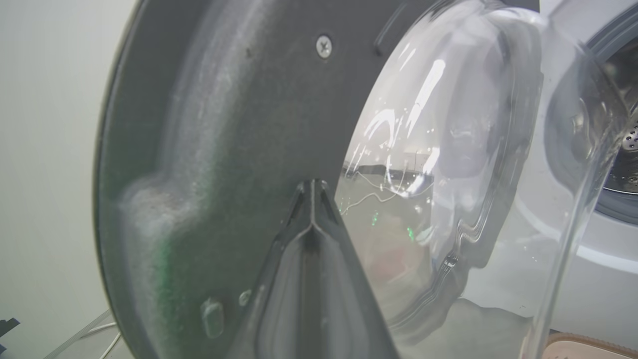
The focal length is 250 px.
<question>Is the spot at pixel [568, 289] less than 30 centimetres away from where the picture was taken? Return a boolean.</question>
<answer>false</answer>
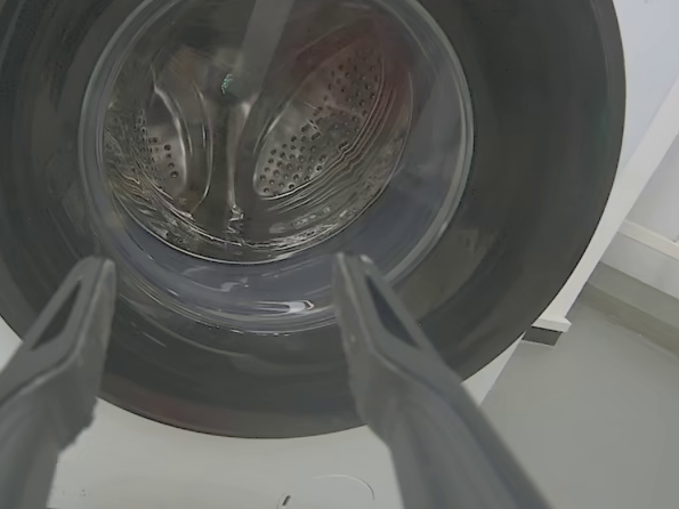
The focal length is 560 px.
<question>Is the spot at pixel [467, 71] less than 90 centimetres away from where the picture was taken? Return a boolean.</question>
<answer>true</answer>
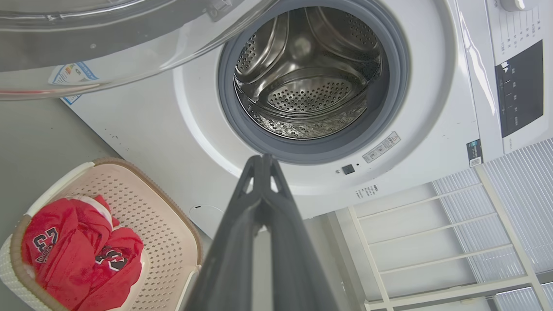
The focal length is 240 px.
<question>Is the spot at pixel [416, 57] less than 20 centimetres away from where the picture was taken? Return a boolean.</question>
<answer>false</answer>
